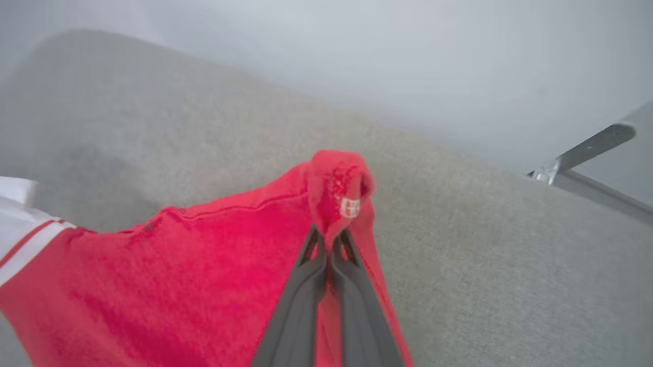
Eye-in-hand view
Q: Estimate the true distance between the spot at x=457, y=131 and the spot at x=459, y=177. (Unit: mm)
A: distance from the spot at x=457, y=131 to the spot at x=459, y=177 is roughly 193 millimetres
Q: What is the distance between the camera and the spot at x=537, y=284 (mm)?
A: The spot at x=537, y=284 is at a depth of 226 millimetres.
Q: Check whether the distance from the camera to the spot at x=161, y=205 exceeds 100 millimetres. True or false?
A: true
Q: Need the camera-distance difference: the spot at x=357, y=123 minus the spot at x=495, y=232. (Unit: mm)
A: The difference in camera distance, the spot at x=357, y=123 minus the spot at x=495, y=232, is 52 millimetres.
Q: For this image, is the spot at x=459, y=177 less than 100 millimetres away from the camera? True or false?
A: false
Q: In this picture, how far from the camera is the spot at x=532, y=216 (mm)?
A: In camera coordinates, the spot at x=532, y=216 has a depth of 253 millimetres.
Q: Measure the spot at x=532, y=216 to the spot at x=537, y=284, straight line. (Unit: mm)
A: Going straight from the spot at x=532, y=216 to the spot at x=537, y=284 covers 67 millimetres.
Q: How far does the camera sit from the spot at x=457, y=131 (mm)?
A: From the lens, the spot at x=457, y=131 is about 428 millimetres away.
